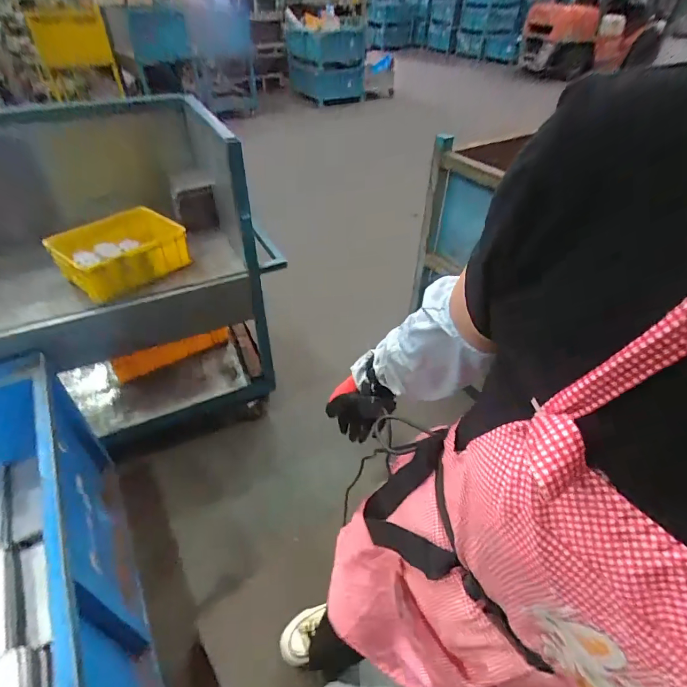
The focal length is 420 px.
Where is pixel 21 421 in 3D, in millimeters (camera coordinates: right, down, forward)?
(-982, 239, 1272)

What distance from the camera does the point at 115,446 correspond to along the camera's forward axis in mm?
1610

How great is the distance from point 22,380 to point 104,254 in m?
0.427

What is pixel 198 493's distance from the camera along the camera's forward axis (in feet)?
6.081

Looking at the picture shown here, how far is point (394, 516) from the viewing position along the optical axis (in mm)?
455

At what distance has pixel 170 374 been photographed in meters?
1.888

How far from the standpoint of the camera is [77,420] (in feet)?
4.744

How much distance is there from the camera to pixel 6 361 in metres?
1.222

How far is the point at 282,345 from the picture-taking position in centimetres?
188.0

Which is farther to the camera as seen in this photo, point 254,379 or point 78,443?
point 254,379

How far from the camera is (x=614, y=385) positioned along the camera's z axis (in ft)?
0.575

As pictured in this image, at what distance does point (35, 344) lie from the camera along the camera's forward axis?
1.210 meters

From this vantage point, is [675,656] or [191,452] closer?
[675,656]

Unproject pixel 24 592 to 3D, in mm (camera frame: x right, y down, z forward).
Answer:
(-820, 641, 1073)

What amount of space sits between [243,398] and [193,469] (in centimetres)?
38.1

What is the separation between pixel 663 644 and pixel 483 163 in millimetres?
1646

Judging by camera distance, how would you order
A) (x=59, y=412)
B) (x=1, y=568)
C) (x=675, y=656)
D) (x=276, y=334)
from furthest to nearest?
(x=276, y=334), (x=59, y=412), (x=1, y=568), (x=675, y=656)

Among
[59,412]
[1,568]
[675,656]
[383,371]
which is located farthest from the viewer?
[59,412]

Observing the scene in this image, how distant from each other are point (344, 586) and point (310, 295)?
1.309 m

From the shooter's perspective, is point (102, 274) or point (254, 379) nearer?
point (102, 274)

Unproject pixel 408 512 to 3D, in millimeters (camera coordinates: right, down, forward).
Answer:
(69, 179, 441)

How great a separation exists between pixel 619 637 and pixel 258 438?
1.976 meters

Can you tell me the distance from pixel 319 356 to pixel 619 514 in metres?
1.881
